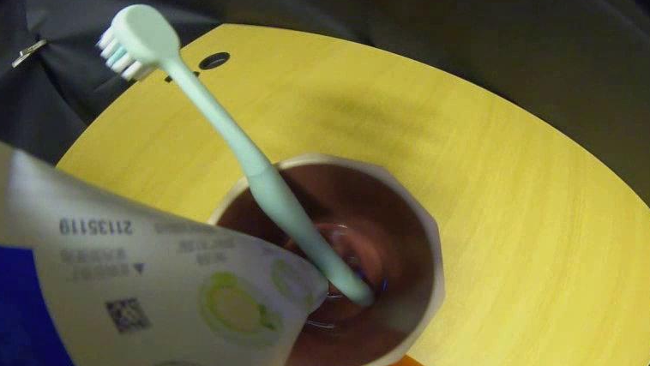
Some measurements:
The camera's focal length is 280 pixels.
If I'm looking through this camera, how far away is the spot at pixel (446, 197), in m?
0.241 metres.
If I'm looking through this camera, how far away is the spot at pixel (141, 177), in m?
0.288 metres.
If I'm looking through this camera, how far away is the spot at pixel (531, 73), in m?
0.234 metres.
